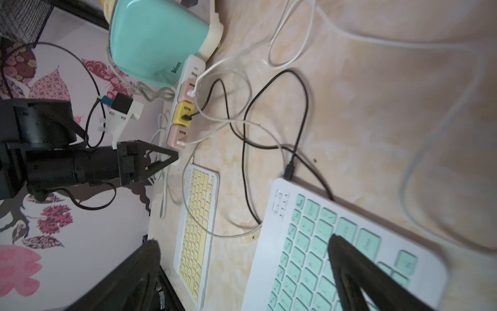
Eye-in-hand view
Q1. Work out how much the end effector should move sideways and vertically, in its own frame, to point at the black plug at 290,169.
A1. 56 millimetres right, 26 millimetres down.

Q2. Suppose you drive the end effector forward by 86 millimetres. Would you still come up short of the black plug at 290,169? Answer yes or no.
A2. Yes.

